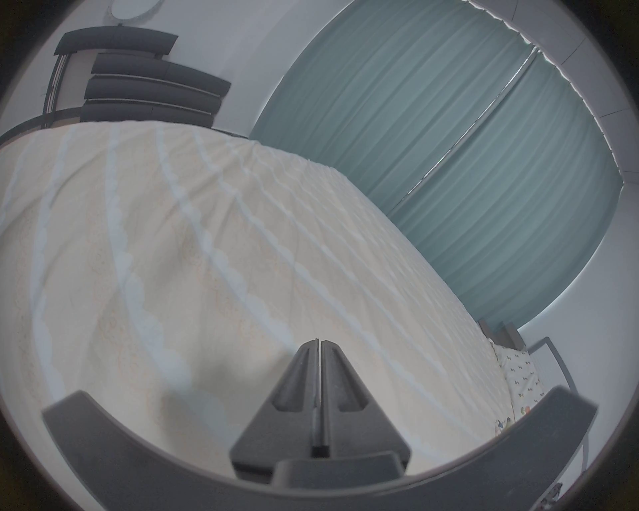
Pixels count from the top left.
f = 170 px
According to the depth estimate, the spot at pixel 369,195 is 51.4 inches from the camera.
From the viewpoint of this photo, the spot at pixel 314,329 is 6.0 inches away.
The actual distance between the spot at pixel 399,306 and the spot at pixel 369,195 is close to 47.0 inches.
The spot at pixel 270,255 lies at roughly 7.3 inches from the camera.
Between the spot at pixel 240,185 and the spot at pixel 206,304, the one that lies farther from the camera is the spot at pixel 240,185.
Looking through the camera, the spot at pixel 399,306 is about 11.5 inches away.
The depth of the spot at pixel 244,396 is 3.3 inches.
